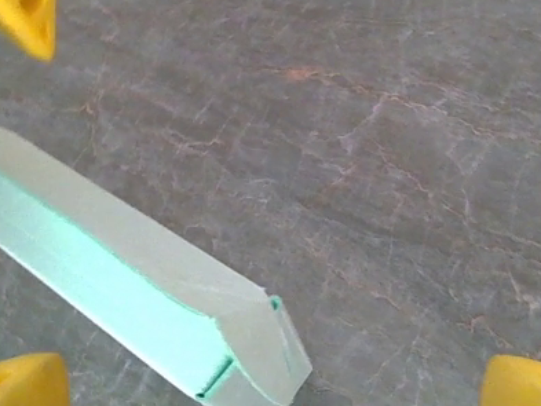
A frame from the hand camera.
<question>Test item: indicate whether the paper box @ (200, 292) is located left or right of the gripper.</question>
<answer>left</answer>
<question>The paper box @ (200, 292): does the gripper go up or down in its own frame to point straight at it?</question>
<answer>down</answer>
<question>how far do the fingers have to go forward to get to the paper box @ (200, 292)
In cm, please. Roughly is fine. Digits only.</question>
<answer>7</answer>
